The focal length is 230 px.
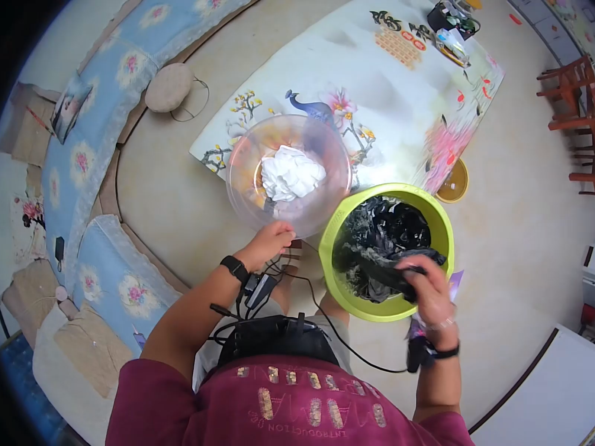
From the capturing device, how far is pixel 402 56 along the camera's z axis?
2.185ft

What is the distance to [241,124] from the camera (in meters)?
0.708

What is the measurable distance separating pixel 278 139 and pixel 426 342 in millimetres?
687

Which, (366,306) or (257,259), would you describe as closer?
(257,259)

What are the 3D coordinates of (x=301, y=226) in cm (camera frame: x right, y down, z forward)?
(1.4, 1.3, 75.0)

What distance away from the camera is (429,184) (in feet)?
2.353

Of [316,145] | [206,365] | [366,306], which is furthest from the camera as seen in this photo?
[316,145]

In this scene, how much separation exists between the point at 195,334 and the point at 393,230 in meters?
0.579

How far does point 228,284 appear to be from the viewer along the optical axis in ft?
1.165

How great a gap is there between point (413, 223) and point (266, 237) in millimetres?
452

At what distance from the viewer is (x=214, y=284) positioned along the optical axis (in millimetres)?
336

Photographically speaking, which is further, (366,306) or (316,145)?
(316,145)

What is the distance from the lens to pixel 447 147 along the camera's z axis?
70.8 centimetres

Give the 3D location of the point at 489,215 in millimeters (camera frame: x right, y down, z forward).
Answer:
(1351, -78, 1204)

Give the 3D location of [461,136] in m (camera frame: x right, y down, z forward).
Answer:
(0.641, -0.364, 0.695)

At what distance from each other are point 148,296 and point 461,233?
180.7 cm

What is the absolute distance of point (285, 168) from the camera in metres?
0.675

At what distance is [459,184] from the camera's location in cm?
93.9

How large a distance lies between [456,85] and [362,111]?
0.490m

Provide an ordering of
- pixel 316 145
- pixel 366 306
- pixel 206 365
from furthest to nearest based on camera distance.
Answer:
1. pixel 316 145
2. pixel 366 306
3. pixel 206 365

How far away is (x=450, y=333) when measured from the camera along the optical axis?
0.862 feet

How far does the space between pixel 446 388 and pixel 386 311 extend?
376 millimetres

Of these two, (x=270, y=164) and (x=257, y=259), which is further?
(x=270, y=164)
